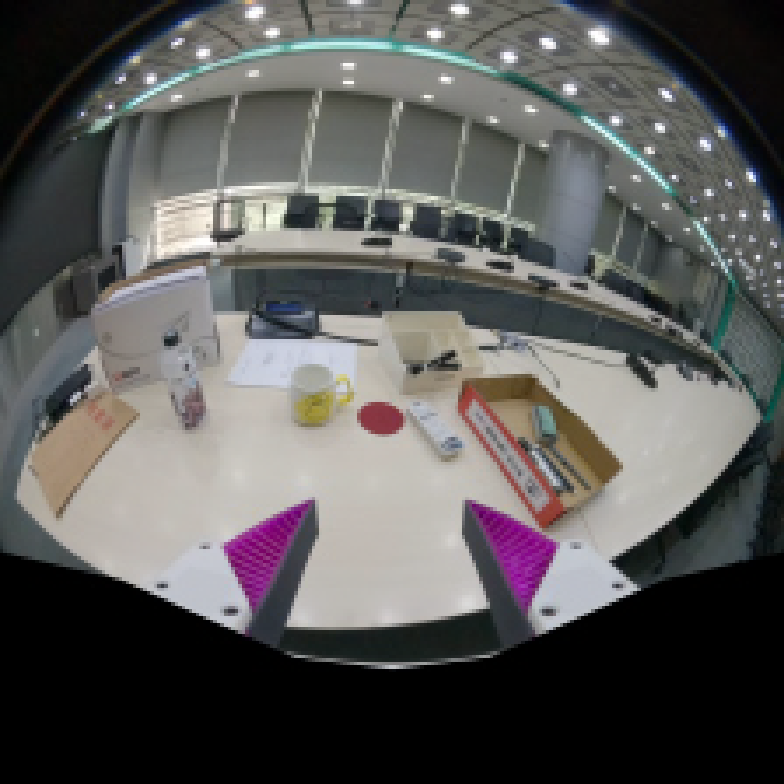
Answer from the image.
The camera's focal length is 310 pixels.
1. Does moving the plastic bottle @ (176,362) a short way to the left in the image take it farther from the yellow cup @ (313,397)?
Yes
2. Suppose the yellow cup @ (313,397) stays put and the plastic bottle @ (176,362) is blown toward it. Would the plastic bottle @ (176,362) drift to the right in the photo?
Yes
